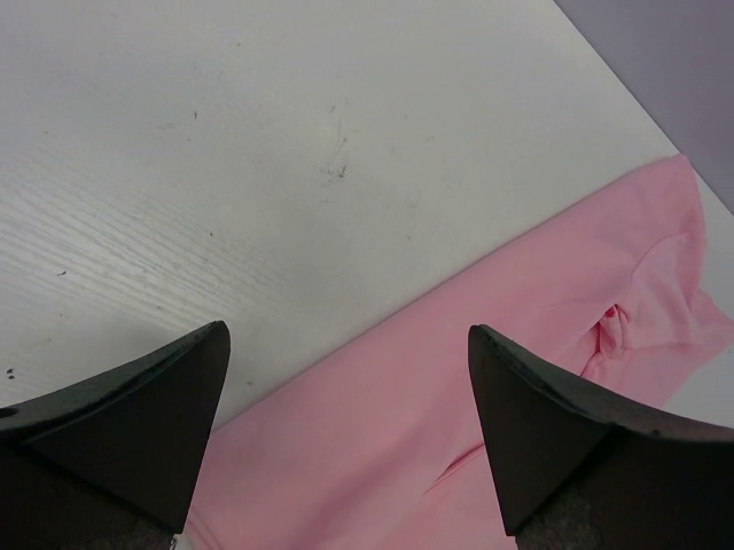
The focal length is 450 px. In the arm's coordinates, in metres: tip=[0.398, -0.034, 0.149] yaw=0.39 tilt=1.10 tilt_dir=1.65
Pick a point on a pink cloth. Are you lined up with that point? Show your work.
Pink cloth: pixel (362, 455)
Where the gripper would land if lowered vertically: (242, 333)
Error right in the picture ≈ 0.083 m
Error up in the picture ≈ -0.079 m
Picture right, in the arm's axes = (cos(yaw), sin(yaw)) = (cos(0.39), sin(0.39)) = (0.925, 0.380)
Picture up, in the arm's axes = (-sin(yaw), cos(yaw)) = (-0.380, 0.925)
Move = error right × picture right + error up × picture up = 0.083 × (0.925, 0.380) + (-0.079) × (-0.380, 0.925) = (0.107, -0.042) m
New position = tip + move = (0.398, -0.034) + (0.107, -0.042) = (0.505, -0.076) m
Length of the move = √(0.107² + (-0.042)²) = 0.115 m
Lined up (within 0.02 m)? 0.115 ≥ 0.02, so no
